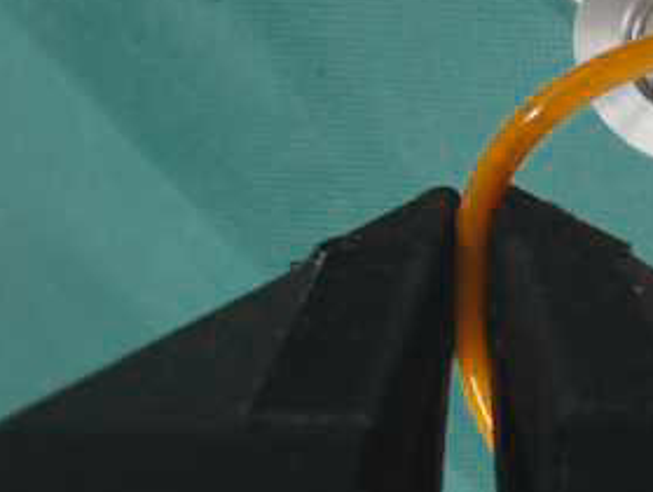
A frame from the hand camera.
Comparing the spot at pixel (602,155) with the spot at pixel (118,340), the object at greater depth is the spot at pixel (118,340).
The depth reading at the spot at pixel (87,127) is 28.4 cm.
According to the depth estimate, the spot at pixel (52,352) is 30.4 cm from the camera.
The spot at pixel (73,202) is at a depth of 29.1 cm.
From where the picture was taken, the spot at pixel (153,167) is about 28.4 cm away.
